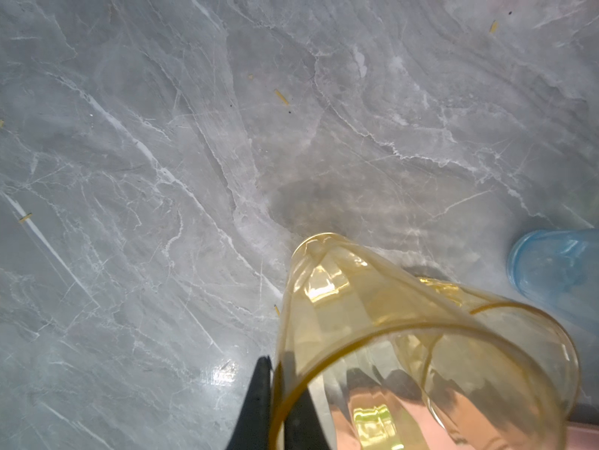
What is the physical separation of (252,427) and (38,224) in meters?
0.289

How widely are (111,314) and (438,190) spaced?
1.061 ft

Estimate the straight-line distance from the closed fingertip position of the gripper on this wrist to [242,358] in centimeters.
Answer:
16.6

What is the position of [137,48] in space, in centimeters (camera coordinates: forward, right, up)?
(21.4, -14.4, 14.7)

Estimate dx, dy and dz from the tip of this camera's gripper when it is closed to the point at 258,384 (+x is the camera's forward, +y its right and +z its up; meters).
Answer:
(-0.017, -0.005, 0.006)

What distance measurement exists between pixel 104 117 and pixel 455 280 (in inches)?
13.72

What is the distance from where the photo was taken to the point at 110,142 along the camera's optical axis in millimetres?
219

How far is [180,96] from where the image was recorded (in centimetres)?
21.9

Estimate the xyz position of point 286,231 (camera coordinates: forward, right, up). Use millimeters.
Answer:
(231, -14, -6)

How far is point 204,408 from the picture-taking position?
0.784 feet

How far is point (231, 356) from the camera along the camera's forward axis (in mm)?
236

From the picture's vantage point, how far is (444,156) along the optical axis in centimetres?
23.2

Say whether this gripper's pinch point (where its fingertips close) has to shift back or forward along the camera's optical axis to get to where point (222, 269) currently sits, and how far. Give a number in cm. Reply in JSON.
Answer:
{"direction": "forward", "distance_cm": 13.7}

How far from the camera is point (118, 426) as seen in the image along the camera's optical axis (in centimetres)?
23.7

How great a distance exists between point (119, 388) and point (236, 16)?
0.344 meters

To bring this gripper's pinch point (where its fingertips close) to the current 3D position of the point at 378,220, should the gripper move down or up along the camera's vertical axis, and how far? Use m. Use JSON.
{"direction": "up", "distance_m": 0.055}

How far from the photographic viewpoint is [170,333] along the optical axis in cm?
23.3

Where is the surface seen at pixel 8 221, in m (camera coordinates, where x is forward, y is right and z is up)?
(0.219, -0.279, 0.003)

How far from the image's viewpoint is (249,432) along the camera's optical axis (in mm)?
60

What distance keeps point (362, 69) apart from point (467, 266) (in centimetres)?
18.9

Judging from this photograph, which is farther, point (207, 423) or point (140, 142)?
point (207, 423)

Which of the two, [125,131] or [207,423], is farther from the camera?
[207,423]

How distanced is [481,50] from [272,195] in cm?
21.1

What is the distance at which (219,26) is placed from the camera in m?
0.217
